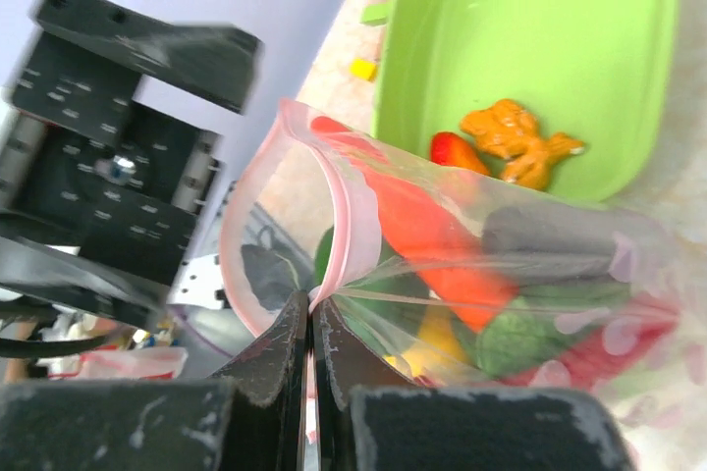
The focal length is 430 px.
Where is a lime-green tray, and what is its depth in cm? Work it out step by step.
Location: (570, 56)
Edges: (376, 100), (663, 100)
Size in the image = 663 - 376 = 287 px
Physical size: about 28.4 cm
Distance from the camera = focal length * physical size / size in the image = 430 * 28.4 / 287 = 42.6 cm
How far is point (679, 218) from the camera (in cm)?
35.4
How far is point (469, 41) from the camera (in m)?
0.522
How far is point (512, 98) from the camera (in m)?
0.472
